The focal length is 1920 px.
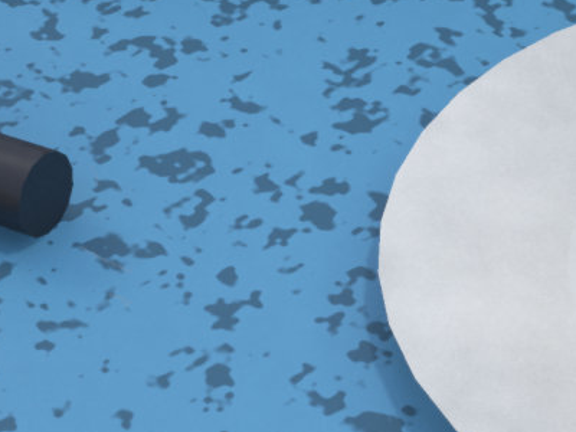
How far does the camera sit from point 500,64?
1.943 ft

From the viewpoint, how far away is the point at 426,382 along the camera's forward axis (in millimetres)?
491

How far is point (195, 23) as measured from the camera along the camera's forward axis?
650mm

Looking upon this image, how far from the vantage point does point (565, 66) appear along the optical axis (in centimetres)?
59.1

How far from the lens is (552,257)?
1.760 feet

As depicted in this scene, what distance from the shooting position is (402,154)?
58.6 cm

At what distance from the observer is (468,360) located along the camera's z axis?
49.8 cm
